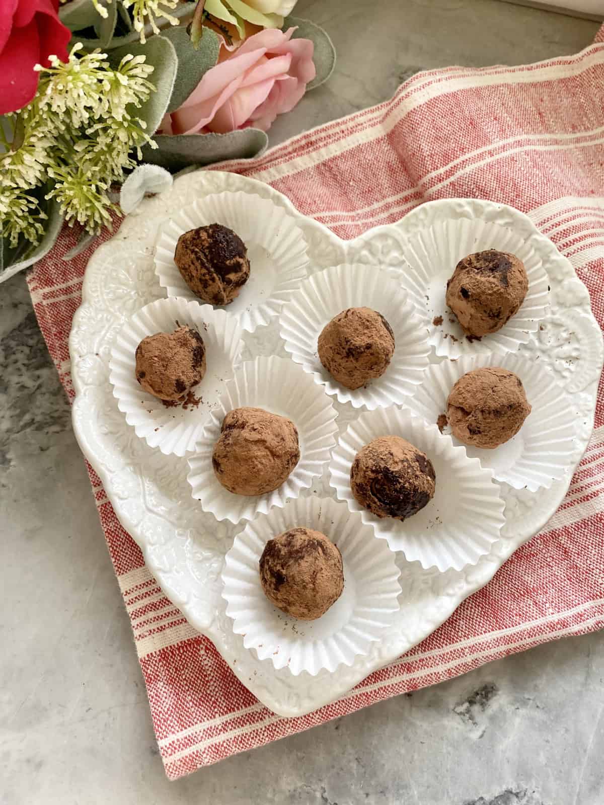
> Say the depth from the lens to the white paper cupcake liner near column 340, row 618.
40.1 cm.
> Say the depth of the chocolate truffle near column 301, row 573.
38.3 cm.
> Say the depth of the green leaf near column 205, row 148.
44.5 cm.
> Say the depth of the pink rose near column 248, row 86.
44.5 cm.
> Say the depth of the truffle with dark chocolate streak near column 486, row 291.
41.3 cm.
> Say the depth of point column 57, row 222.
43.5 cm.
